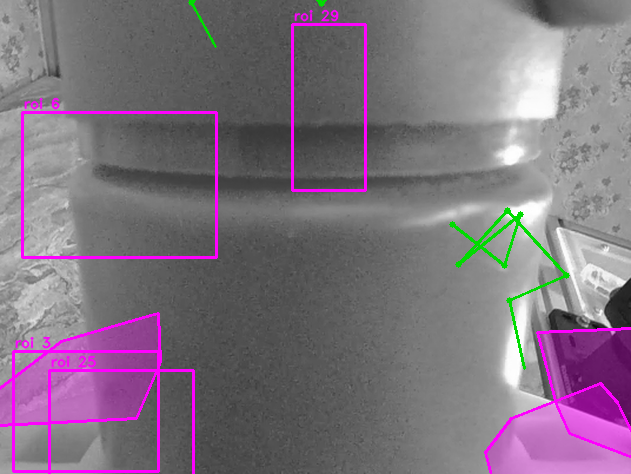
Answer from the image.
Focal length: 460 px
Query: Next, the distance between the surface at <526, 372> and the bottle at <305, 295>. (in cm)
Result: Roughly 49.6 centimeters.
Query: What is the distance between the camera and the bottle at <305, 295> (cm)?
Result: Roughly 4.4 centimeters.
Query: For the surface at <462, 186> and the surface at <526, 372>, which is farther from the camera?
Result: The surface at <526, 372>.
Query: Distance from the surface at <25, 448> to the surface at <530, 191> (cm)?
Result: Roughly 7.1 centimeters.
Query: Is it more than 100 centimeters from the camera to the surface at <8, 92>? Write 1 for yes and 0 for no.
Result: 0
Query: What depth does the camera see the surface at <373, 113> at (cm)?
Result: Roughly 4.2 centimeters.
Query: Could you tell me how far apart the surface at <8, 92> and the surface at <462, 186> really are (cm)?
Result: Roughly 74.8 centimeters.
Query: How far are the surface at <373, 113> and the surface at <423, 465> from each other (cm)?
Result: Roughly 3.8 centimeters.
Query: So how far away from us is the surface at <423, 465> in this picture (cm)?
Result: Roughly 5.2 centimeters.
